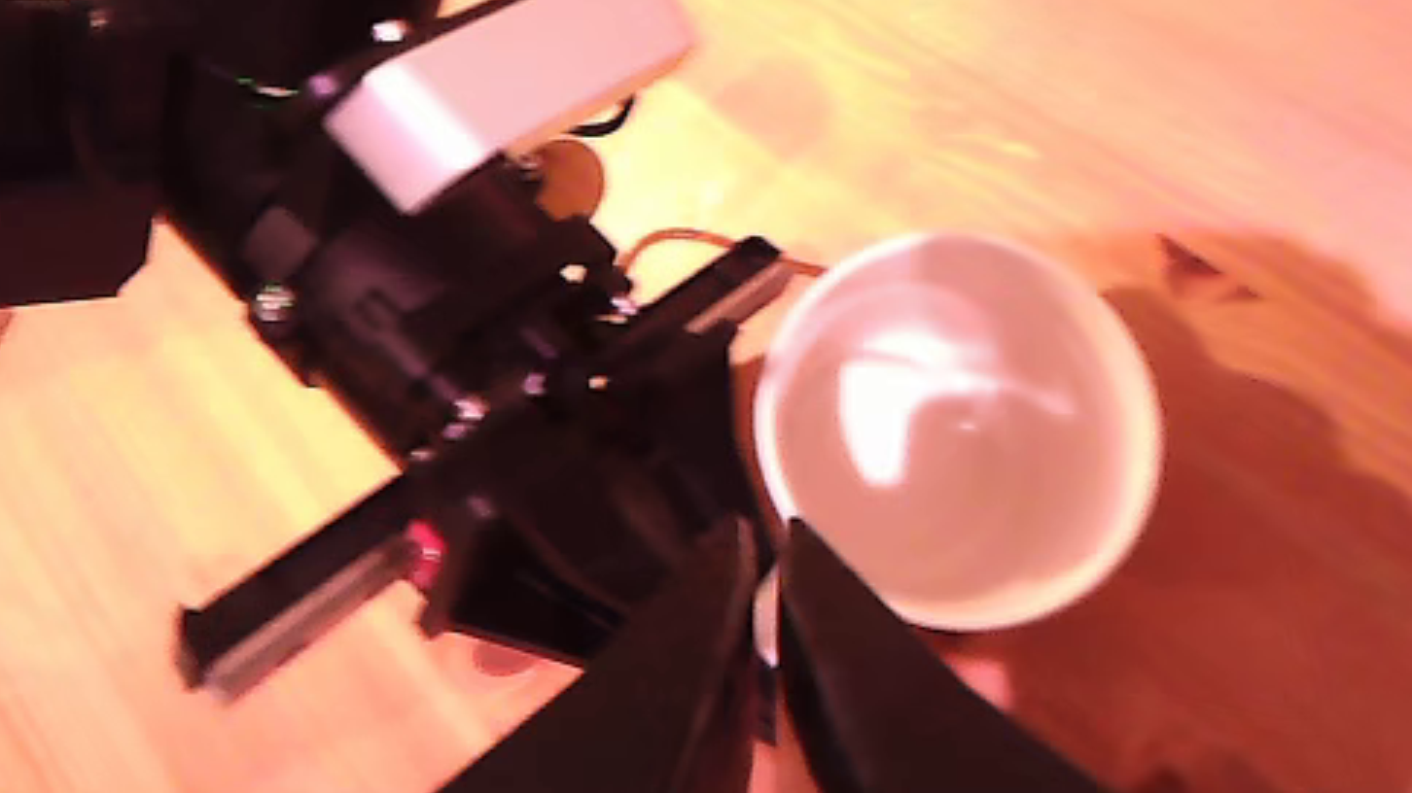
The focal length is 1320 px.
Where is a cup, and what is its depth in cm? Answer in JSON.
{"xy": [961, 421], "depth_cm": 29.6}
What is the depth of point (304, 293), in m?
0.27
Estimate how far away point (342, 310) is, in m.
0.27
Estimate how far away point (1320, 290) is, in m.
0.34
